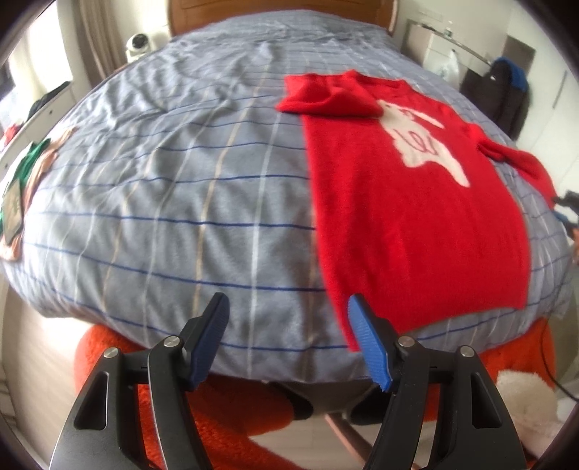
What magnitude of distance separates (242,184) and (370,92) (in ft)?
1.108

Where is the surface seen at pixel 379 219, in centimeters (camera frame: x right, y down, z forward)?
(8.2, -1.8, 18.6)

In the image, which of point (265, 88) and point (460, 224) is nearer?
point (460, 224)

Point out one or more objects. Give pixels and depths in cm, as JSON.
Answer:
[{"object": "checked bedcover", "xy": [173, 202], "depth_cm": 19.5}, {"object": "red sweater", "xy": [415, 202], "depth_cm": 19.7}]

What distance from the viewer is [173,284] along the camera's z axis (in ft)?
0.559

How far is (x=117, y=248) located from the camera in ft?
0.570

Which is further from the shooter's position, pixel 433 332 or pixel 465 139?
pixel 465 139

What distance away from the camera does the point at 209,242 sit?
0.182 meters

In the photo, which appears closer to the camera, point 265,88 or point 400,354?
point 400,354

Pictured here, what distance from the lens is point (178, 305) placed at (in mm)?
166

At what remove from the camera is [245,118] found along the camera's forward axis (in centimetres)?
26.5

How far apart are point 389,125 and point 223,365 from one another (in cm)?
35.7

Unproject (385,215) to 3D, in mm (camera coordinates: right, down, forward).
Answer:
(89, -22, 188)

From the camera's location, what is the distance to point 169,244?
0.180m

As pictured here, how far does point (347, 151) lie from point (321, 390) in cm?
59.0

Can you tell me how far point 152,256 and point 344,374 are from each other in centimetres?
20.4

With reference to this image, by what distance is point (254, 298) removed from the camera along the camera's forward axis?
0.172 meters

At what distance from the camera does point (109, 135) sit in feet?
0.876
